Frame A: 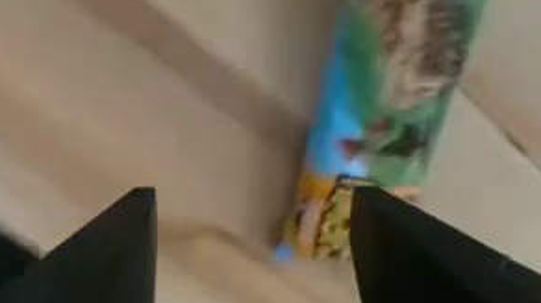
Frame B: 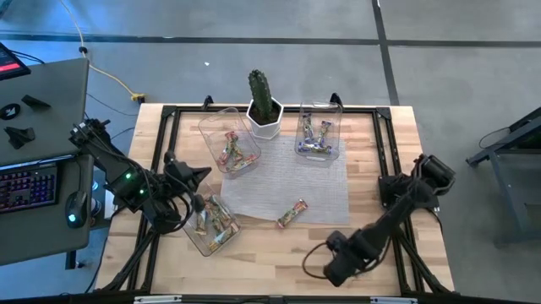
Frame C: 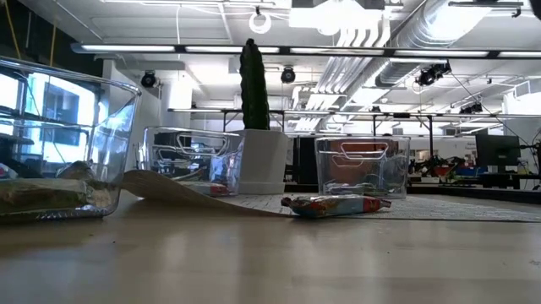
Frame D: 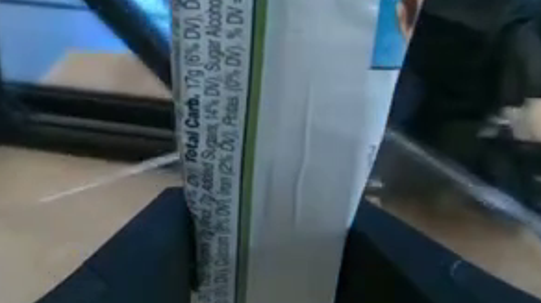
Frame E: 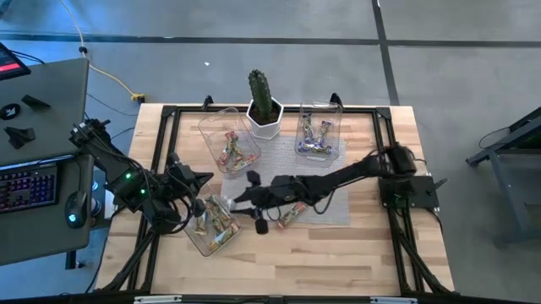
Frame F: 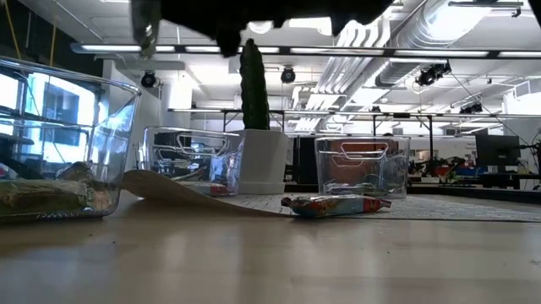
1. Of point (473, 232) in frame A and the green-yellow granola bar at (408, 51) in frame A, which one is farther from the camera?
Point (473, 232) in frame A is the farther one.
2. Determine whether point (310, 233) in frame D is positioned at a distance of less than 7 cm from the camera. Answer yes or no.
no
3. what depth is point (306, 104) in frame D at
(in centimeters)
It's about 8.4 cm away.
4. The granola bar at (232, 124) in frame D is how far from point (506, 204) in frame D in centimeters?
It's about 39.8 cm.
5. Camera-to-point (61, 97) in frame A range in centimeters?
It's about 16.9 cm away.
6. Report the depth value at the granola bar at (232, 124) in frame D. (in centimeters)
Around 8.5 cm.
